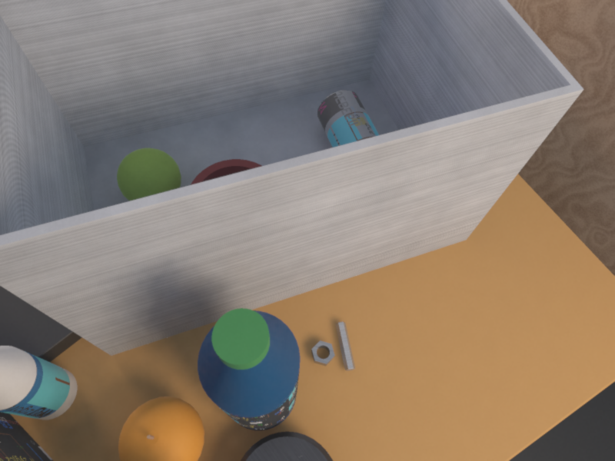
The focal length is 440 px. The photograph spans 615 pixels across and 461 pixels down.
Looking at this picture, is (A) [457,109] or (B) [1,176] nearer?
(B) [1,176]

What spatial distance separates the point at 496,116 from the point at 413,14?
0.219 metres

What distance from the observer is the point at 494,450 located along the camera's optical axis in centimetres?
38.9

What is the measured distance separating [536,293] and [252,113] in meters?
0.385

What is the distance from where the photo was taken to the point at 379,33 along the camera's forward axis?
53.0 centimetres

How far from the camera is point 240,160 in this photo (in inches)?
18.23

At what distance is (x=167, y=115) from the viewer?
52.6 cm

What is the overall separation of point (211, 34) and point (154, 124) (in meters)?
0.136

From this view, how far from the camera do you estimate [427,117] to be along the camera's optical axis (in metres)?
0.479

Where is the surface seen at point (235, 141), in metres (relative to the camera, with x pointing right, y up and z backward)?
(-0.087, 0.107, -0.535)

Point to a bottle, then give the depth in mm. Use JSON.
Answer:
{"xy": [257, 382], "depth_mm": 255}

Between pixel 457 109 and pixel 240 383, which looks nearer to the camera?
pixel 240 383

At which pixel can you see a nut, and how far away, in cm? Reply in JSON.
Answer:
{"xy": [326, 346], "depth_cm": 41.8}

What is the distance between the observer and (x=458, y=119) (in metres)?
0.277

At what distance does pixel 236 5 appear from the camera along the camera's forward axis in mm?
437

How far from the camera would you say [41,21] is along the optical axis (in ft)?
1.268

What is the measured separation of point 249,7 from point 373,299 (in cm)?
31.8

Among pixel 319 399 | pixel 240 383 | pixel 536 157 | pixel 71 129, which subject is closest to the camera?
pixel 240 383

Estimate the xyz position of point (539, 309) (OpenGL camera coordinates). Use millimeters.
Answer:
(236, -80, -453)
